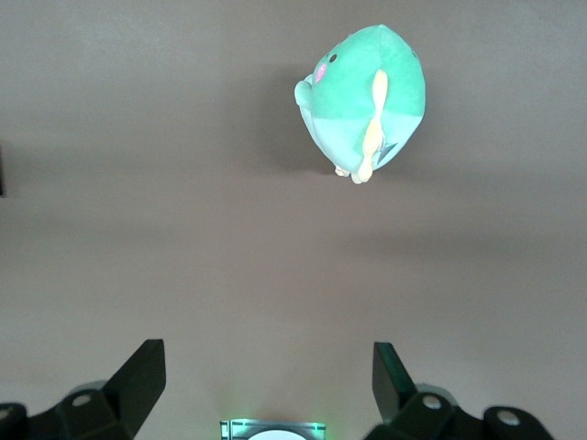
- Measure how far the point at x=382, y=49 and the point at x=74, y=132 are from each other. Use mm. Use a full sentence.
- The distance from the point at x=382, y=49 to the point at x=74, y=132 is 419 mm.
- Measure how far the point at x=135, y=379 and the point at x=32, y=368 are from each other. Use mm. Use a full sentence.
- The distance from the point at x=135, y=379 to the point at x=32, y=368 is 674 mm.
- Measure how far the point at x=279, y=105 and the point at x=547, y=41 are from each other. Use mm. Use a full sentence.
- The distance from the point at x=279, y=105 to the point at x=547, y=41 is 337 mm.
